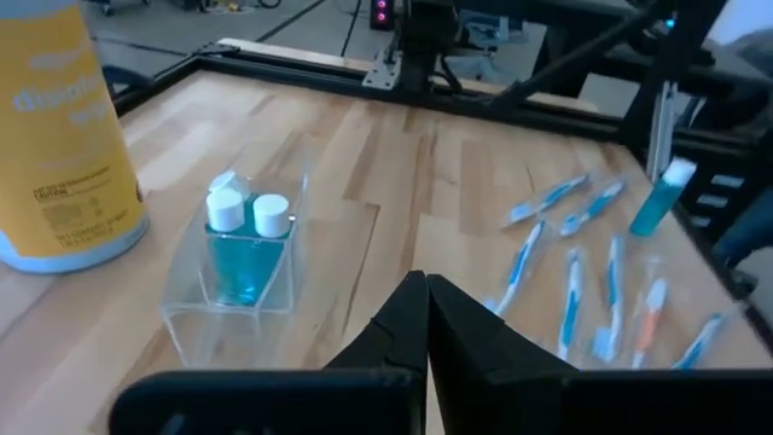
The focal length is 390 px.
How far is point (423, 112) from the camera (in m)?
0.63
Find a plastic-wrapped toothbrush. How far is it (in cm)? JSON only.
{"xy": [608, 334], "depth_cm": 31.9}
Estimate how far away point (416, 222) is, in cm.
41.3
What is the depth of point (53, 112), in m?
0.25
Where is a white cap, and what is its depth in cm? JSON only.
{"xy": [269, 206], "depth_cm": 25.8}
